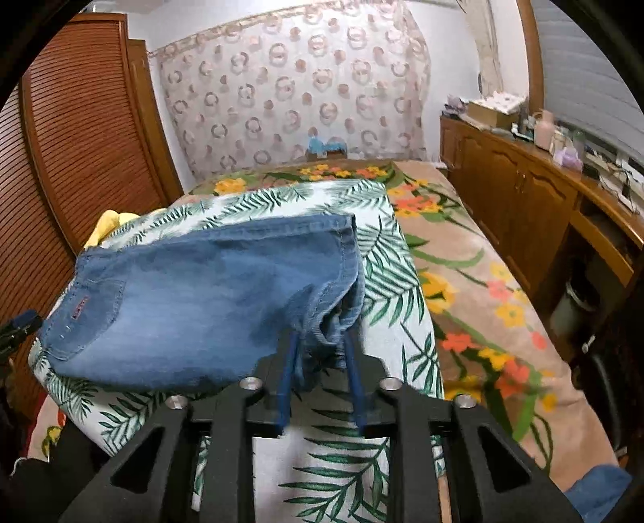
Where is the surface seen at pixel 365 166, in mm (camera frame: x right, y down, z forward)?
(256, -599, 1309)

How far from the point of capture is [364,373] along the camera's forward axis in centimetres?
8.5

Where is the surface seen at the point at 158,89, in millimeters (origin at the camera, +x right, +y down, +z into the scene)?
(-1402, -1622, 1439)

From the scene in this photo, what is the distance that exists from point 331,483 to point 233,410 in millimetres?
116

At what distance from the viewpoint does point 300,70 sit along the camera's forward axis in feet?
4.936

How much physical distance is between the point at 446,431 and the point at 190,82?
2464 millimetres

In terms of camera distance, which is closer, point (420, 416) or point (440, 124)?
point (420, 416)

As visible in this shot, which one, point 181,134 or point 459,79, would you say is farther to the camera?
point 181,134

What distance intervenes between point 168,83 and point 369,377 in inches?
100.63

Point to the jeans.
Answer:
(209, 298)

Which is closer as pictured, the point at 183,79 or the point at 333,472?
the point at 333,472

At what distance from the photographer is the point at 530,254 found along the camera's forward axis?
952 mm

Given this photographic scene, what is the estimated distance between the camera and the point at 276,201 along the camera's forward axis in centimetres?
41.5

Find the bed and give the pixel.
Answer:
(495, 306)

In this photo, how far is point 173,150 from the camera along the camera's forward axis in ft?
6.111

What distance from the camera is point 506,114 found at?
3.313 feet

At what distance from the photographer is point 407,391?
72mm

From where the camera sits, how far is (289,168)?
4.614ft

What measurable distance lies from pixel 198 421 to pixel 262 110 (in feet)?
7.203
